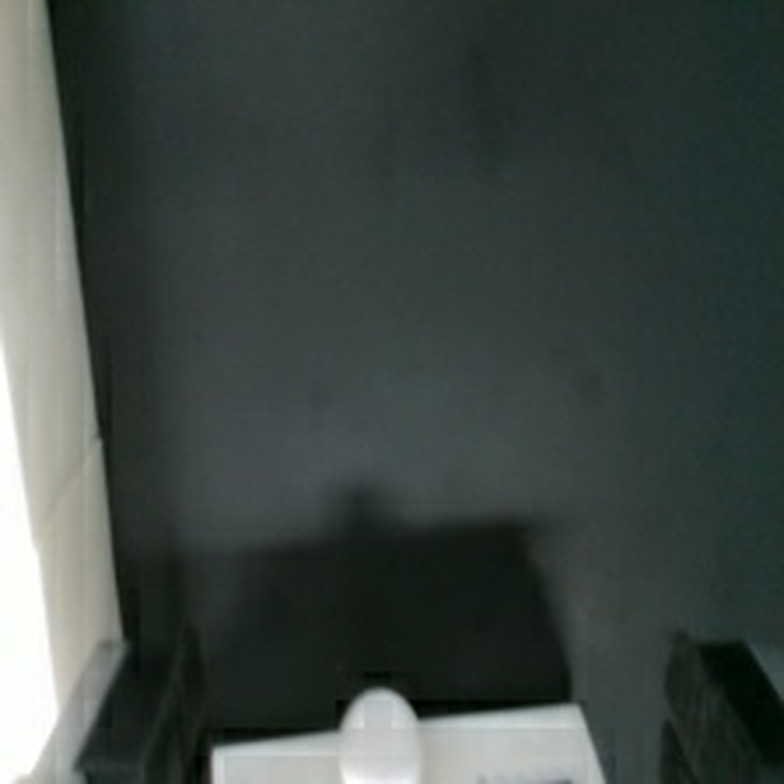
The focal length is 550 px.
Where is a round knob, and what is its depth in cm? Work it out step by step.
Pixel: (379, 733)
Edges: (341, 736), (418, 736)
Apparent span = 418 - 341 = 77 px
Physical span ~ 1.8 cm
Depth = focal length * physical span / apparent span = 550 * 1.8 / 77 = 12.9 cm
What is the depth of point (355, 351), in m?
0.13
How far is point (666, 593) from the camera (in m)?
0.15
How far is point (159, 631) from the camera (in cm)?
14.2
